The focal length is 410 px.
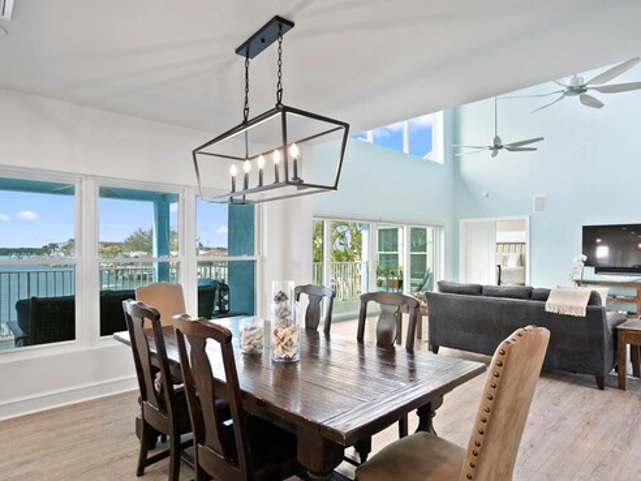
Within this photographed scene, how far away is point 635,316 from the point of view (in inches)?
245

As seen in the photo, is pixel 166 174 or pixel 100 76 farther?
pixel 166 174

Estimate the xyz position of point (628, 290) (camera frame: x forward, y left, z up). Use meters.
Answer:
(6.47, -5.17, -0.83)

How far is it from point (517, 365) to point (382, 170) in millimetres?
6602

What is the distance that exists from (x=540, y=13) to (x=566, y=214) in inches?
246

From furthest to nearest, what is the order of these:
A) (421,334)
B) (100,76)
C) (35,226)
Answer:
(421,334) > (35,226) > (100,76)

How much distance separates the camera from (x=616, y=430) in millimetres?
2843

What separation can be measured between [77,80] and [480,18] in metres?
2.94

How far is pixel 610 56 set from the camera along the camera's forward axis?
8.60 feet

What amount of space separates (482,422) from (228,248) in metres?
4.08

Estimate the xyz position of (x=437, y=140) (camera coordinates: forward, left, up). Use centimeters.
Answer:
(903, -263, 224)

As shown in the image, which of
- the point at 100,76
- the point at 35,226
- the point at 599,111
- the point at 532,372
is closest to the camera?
the point at 532,372

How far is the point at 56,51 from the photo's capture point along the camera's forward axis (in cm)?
285

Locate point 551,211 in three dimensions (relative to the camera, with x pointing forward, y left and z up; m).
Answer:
(7.55, -4.45, 0.55)

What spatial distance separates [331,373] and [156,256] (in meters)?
3.03

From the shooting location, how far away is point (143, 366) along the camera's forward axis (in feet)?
8.04

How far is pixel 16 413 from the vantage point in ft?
11.6

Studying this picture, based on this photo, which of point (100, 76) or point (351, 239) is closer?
point (100, 76)

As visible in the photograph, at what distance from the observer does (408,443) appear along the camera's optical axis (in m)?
1.80

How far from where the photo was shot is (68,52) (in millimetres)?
2865

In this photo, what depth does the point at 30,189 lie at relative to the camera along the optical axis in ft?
12.5

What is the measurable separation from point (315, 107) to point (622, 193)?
5.97 m

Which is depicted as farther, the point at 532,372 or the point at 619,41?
the point at 619,41
